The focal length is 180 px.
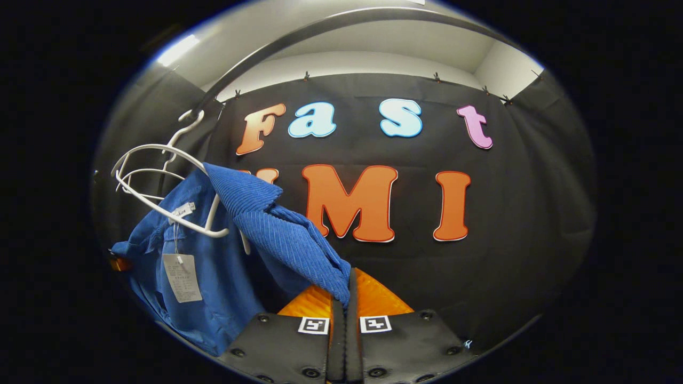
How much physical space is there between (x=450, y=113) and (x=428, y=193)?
1.851 feet

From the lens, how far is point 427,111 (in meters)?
0.71

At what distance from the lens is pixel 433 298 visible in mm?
511

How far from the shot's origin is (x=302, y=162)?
72.6 cm

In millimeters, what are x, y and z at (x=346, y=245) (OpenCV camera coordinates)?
(14, 210, 622)

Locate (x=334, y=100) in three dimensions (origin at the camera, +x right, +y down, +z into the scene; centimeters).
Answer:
(-4.8, -60.1, 81.1)

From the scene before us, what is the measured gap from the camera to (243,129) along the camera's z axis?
86.2 centimetres

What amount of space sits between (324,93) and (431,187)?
2.758 feet

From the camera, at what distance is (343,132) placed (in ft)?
2.41

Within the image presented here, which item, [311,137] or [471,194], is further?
[311,137]

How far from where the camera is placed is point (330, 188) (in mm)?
676

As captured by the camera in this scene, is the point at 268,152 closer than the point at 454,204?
No

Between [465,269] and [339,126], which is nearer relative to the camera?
[465,269]

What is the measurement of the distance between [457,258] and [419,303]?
0.837ft

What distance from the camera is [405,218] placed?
0.60m

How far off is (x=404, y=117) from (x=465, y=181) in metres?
0.44

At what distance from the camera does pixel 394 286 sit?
1.827ft

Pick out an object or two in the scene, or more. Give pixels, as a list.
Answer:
- rail (319,29)
- white hanger (160,186)
